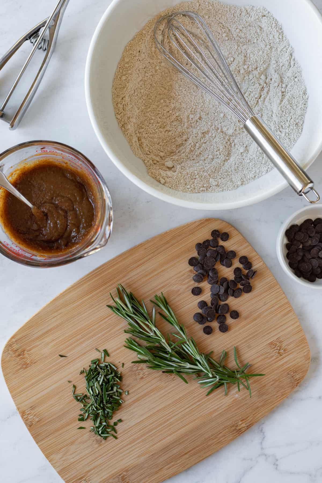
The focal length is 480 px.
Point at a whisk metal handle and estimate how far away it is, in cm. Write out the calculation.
Pixel: (280, 158)
Edges: (248, 119), (316, 201)
Apparent size = √((316 − 248)² + (201 − 119)²) = 107 px
Physical size ≈ 9.8 cm
Depth = focal length × physical size ÷ apparent size = 480 × 9.8 ÷ 107 = 44.0 cm
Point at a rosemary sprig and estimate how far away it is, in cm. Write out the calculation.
Pixel: (171, 350)
Edges: (107, 306), (250, 396)
Apparent size = √((250 − 107)² + (396 − 306)²) = 169 px
Physical size ≈ 19.1 cm
Depth = focal length × physical size ÷ apparent size = 480 × 19.1 ÷ 169 = 54.2 cm
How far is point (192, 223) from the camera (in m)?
0.55
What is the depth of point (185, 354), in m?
0.55
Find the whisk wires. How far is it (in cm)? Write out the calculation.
Pixel: (200, 60)
Edges: (164, 16), (248, 118)
Apparent size = √((248 − 164)² + (118 − 16)²) = 132 px
Physical size ≈ 14.3 cm
Depth = focal length × physical size ÷ apparent size = 480 × 14.3 ÷ 132 = 52.0 cm
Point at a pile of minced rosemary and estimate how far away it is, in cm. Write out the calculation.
Pixel: (100, 396)
Edges: (100, 436), (101, 350)
Apparent size = √((101 − 100)² + (436 − 350)²) = 86 px
Physical size ≈ 9.8 cm
Depth = focal length × physical size ÷ apparent size = 480 × 9.8 ÷ 86 = 54.7 cm
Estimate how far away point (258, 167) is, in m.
0.51
